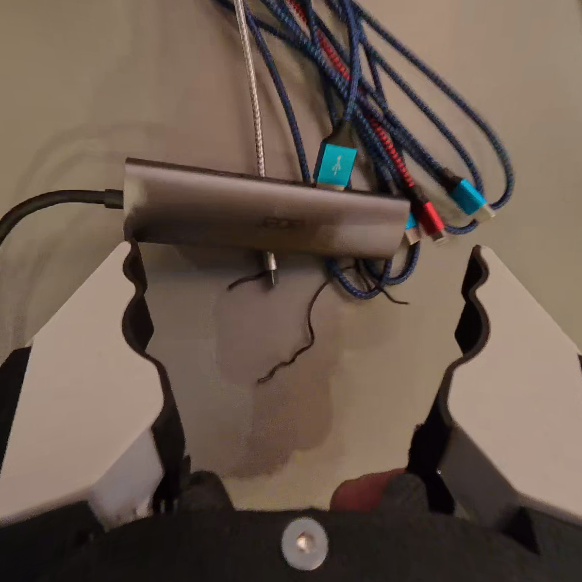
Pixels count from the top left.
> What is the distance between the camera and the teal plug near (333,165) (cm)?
It's about 15.4 cm away.
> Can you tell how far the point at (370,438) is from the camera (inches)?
That's 7.1 in.
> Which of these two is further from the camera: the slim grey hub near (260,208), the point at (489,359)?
Probably the slim grey hub near (260,208).
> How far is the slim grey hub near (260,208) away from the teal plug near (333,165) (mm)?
They're about 37 mm apart.
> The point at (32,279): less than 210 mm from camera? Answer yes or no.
Yes
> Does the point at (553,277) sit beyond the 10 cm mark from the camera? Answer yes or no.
Yes
